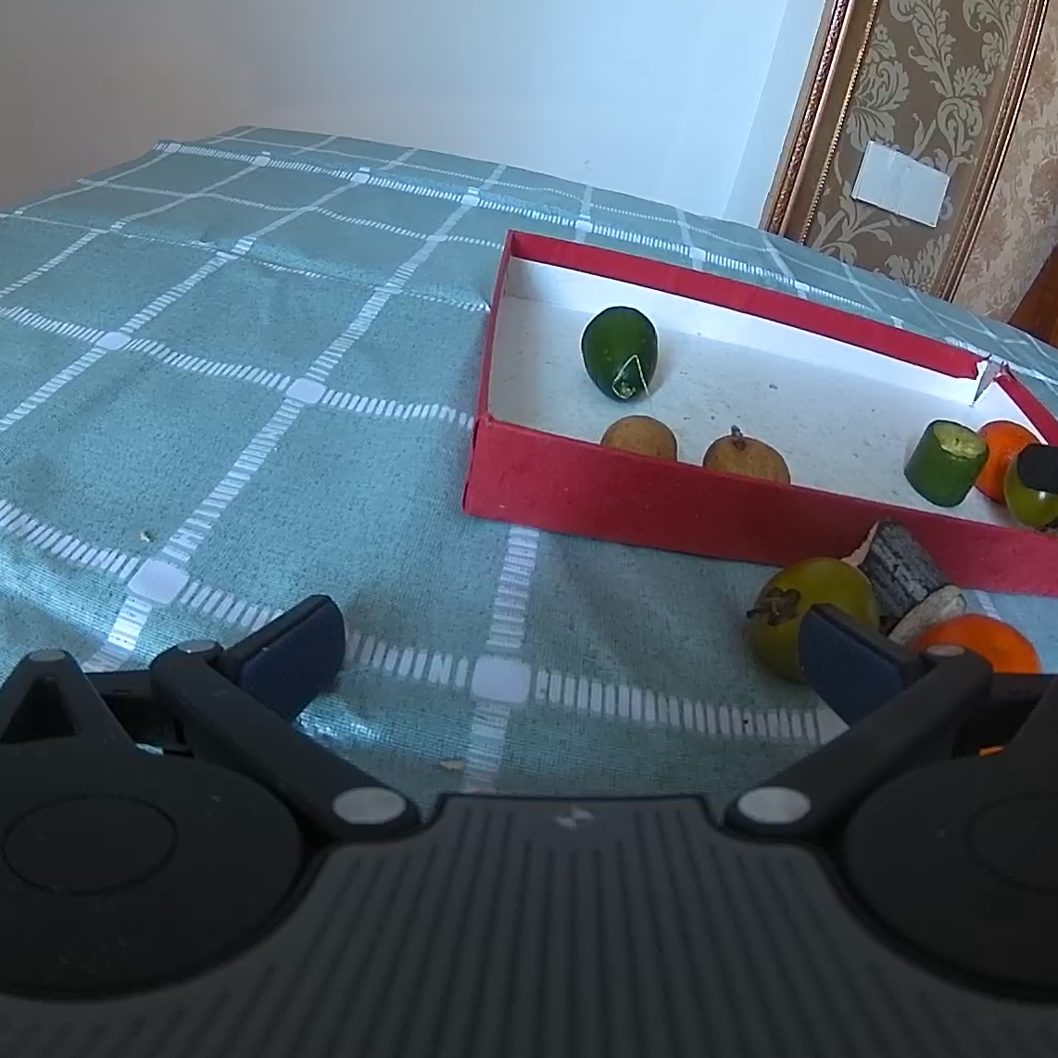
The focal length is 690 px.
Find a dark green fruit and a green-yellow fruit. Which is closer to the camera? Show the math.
Dark green fruit: at (619, 340), depth ≈ 26.6 cm
Green-yellow fruit: at (820, 579), depth ≈ 16.4 cm
Comparison: 16.4 < 26.6
Answer: green-yellow fruit
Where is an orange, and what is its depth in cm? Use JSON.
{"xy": [1000, 641], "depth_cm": 15.1}
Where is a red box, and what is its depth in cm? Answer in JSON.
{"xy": [835, 386], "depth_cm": 35.0}
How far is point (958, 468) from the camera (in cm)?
26.1
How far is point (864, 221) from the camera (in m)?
0.889
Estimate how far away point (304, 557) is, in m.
0.168
